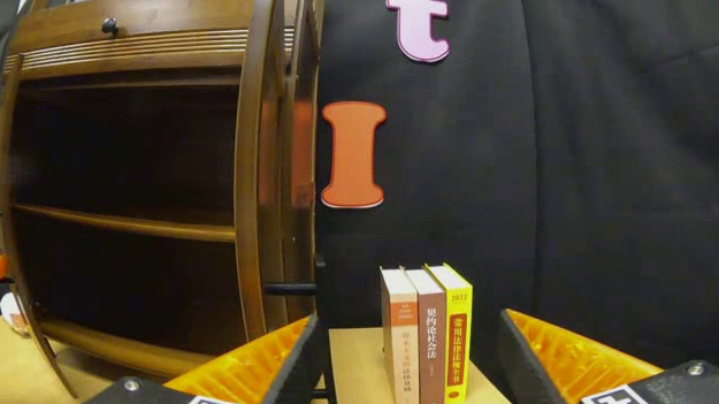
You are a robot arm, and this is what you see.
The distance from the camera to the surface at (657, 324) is 56.2 cm.
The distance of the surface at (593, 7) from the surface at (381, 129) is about 73.3 cm.
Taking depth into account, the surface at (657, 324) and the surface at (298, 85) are 87.0 cm apart.
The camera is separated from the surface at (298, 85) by 46.2 cm.
